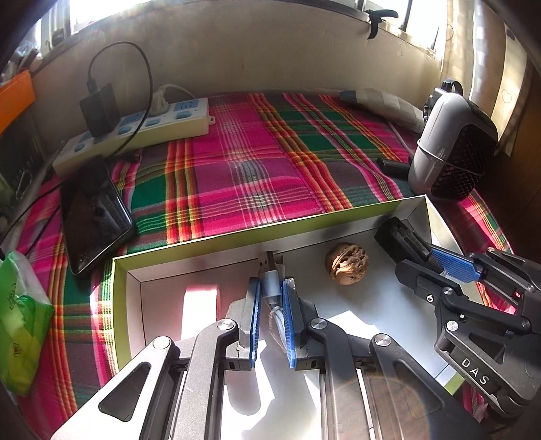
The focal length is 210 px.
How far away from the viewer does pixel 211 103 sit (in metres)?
0.29

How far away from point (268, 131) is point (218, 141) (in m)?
0.07

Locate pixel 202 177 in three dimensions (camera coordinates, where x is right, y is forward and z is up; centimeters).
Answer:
(-6.3, 18.2, 4.9)

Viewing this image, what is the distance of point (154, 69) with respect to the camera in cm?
23.2

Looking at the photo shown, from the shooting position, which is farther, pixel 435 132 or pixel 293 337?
pixel 435 132

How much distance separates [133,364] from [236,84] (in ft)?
1.33

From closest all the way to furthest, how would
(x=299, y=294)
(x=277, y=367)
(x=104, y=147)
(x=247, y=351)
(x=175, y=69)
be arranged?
(x=247, y=351) → (x=277, y=367) → (x=299, y=294) → (x=104, y=147) → (x=175, y=69)

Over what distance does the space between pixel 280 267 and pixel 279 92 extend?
35.2 centimetres

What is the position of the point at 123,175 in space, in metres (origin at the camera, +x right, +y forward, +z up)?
(-0.163, 0.184, 0.060)

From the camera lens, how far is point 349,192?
18.9 centimetres

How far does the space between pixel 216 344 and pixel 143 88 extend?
1.294 feet

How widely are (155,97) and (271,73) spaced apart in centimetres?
21.8

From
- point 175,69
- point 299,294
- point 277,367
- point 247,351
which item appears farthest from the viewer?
point 175,69

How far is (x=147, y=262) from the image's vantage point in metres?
0.11

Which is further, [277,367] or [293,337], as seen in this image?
[277,367]

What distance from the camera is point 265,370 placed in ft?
0.33

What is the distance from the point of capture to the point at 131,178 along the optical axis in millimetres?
181

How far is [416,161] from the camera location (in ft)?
0.57

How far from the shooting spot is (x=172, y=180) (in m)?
0.18

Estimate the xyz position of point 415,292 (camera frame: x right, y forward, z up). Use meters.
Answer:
(0.108, 0.123, -0.046)

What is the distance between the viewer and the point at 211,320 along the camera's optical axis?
0.311 feet

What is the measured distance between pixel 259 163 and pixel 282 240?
4.04 inches
